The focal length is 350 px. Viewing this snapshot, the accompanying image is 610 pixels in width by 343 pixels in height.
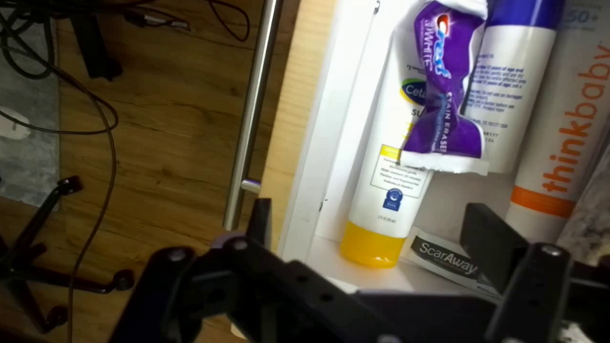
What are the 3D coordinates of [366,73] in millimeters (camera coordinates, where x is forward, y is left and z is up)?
(224, -39, 62)

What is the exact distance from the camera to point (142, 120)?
1.106 metres

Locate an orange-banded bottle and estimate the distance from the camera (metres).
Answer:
[565, 137], 0.200 metres

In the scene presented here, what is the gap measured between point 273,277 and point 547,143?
0.192 m

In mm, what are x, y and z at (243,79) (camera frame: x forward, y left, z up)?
(1011, 176, 264)

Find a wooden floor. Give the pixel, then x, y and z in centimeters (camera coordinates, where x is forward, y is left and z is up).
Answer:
(156,156), at (113.5, 47.7, 4.8)

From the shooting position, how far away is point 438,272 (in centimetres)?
26.5

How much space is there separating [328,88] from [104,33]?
1117 millimetres

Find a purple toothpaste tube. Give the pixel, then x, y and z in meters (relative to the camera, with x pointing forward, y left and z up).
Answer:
(442, 90), at (0.203, -0.079, 0.047)

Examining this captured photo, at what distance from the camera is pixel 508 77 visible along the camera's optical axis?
194 millimetres

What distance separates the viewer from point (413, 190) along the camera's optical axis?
238mm

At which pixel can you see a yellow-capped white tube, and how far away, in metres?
(395, 181), 0.238 metres

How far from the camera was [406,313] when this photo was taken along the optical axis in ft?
0.291

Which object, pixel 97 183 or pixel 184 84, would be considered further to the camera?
pixel 97 183

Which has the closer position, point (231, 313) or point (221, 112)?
point (231, 313)

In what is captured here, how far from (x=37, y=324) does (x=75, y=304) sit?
0.128 meters

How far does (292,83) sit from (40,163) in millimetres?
1369

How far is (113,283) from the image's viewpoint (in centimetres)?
123.9

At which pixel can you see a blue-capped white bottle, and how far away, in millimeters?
(507, 90), 196 millimeters

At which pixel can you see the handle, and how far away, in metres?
[253, 109], 0.247 metres

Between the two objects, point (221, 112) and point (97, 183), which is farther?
point (97, 183)

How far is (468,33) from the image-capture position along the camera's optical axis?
19.8cm

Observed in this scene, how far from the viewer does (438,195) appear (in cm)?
25.2
